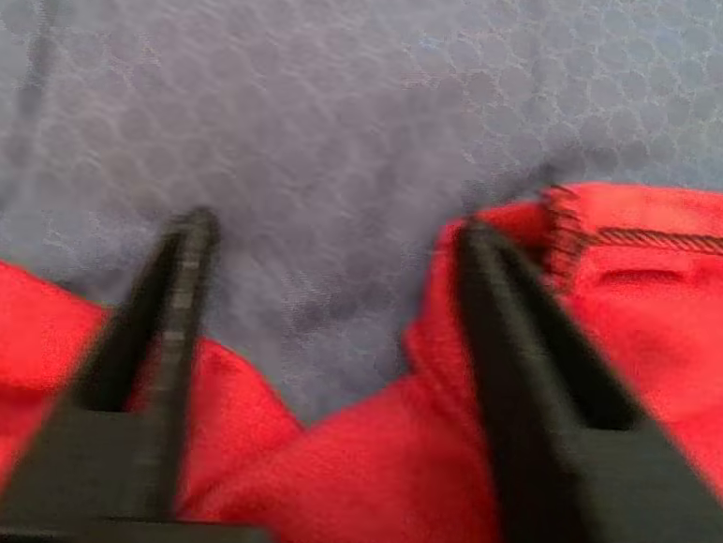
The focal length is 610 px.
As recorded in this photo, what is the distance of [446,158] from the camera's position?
0.137m

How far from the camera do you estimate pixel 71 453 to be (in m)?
0.060

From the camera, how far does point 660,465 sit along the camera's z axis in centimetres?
6.8

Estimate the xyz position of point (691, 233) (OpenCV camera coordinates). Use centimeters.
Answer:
(5.9, -0.7, 11.8)

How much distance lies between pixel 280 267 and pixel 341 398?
3.0 cm

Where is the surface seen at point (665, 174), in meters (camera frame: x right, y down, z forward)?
(0.070, -0.023, 0.150)

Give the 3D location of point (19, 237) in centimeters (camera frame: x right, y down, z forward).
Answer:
(-6.9, -0.7, 11.4)

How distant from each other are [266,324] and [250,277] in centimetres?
1.0

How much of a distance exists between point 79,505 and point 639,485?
0.181ft

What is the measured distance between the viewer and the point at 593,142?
0.146 meters

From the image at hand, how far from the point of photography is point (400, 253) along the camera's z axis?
0.439 feet

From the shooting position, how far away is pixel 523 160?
141mm

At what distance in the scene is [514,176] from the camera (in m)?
0.141

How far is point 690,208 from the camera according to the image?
0.119 m

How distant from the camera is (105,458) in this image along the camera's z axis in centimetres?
6.0
